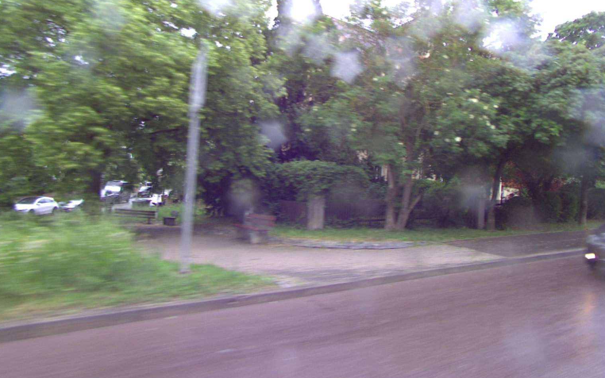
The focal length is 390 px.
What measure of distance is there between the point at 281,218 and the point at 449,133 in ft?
24.5

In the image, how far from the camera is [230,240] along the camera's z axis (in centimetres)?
1078

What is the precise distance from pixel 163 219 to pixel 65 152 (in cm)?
1206

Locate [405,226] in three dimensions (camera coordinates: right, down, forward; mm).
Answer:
(3259, 1150, 12650)

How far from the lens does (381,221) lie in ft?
46.8

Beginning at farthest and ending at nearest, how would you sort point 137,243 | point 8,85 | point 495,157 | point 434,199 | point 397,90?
point 434,199, point 495,157, point 8,85, point 397,90, point 137,243

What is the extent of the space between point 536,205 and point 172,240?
52.4ft

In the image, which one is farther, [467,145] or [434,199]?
[434,199]

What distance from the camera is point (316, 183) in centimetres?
1321

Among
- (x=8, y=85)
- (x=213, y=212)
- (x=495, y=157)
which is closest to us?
(x=8, y=85)

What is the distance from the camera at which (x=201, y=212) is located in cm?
2385

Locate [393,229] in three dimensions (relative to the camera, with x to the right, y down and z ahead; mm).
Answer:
(2712, 1151, 11822)

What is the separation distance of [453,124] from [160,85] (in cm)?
700

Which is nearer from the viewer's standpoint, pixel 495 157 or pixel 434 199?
pixel 495 157

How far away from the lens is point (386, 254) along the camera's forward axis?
8187mm

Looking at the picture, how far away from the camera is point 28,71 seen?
9535 mm

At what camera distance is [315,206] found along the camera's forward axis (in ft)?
41.8

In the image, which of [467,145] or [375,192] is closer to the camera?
[467,145]

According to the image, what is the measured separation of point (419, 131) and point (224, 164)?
6.65 m

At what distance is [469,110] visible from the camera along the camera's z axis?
11.6 metres

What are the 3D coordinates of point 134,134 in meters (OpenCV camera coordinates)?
(-5.58, -1.74, 12.70)

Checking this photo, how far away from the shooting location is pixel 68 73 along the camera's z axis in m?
8.32

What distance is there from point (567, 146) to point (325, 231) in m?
7.13
